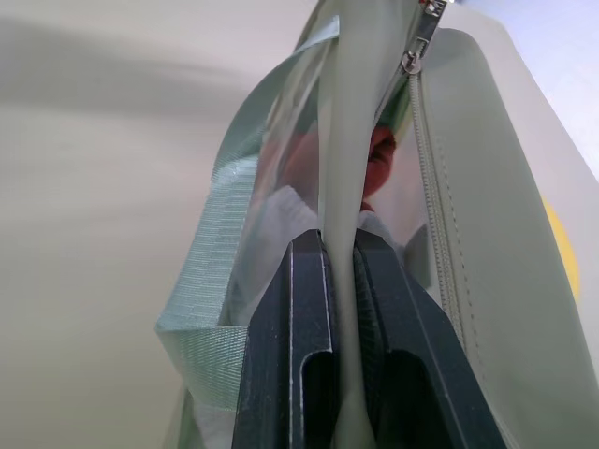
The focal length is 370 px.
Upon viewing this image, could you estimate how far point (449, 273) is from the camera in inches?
3.53

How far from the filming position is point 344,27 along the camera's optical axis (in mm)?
102

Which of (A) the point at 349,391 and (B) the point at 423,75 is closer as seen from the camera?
(A) the point at 349,391

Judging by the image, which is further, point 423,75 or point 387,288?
point 423,75

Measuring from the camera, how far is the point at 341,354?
0.213 feet

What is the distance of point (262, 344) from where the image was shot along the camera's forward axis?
0.197 feet

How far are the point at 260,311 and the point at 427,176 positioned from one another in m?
0.064

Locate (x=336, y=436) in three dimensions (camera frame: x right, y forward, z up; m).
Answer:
(0.007, 0.062, -0.036)

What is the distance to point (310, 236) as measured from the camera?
8.2 cm

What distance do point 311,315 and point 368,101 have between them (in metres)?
0.059

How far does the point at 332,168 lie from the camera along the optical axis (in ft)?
0.281

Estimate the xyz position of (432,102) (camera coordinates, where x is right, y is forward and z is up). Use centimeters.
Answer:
(4.3, 11.4, 3.8)

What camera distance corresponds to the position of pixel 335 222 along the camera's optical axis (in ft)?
0.260

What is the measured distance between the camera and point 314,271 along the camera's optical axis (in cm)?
7.0

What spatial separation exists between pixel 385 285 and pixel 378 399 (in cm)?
1.9

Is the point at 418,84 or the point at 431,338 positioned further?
the point at 418,84

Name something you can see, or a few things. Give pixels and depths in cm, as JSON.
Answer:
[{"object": "pouch", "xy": [468, 263], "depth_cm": 9.1}]

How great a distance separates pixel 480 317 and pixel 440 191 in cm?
3.5
